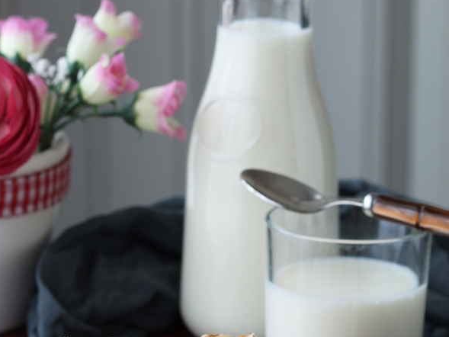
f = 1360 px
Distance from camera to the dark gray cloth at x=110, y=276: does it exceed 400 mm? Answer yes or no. Yes
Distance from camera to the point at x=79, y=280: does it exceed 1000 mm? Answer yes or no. No
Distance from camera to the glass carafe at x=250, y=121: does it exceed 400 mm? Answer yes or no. Yes
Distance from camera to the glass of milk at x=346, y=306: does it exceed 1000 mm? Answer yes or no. No
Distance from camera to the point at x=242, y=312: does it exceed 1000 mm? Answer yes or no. No
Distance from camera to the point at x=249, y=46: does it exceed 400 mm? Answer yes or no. Yes
